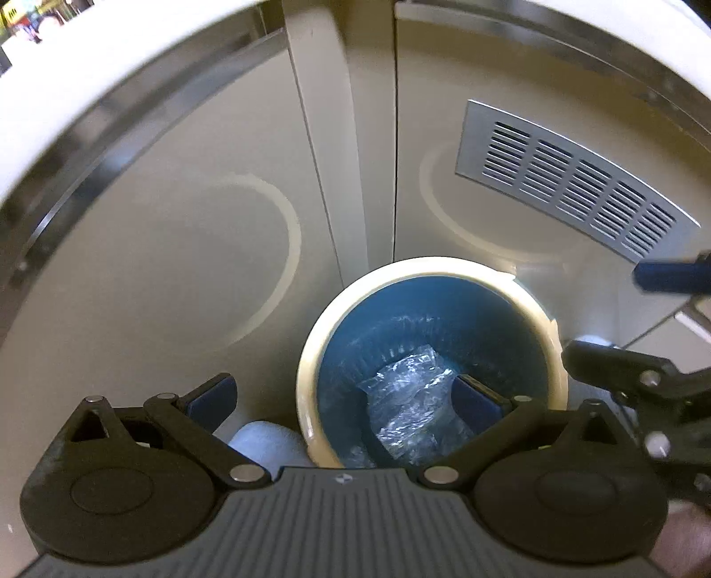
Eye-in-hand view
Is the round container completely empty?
No, there's crumpled clear plastic inside.
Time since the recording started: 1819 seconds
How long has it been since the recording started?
1819 seconds
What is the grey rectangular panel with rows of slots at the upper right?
It is a vent grille.
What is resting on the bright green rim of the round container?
The rim of the round container is cream-coloured, not bright green.
Straight-line distance, the grey vent grille located at (573, 177) to pixel (251, 29) in millimetres?
254mm
Pixel (122, 395) or the grey vent grille located at (573, 177): which one is nearer the camera?
pixel (122, 395)
